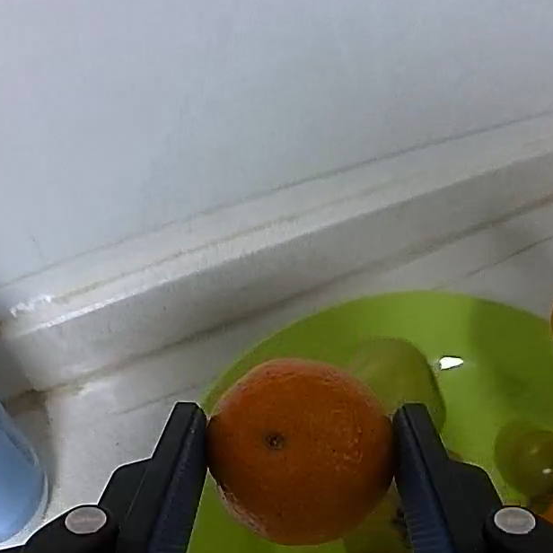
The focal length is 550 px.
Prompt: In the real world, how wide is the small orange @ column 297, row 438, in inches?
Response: 1.5 inches.

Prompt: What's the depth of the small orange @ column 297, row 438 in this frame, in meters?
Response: 0.103 meters.

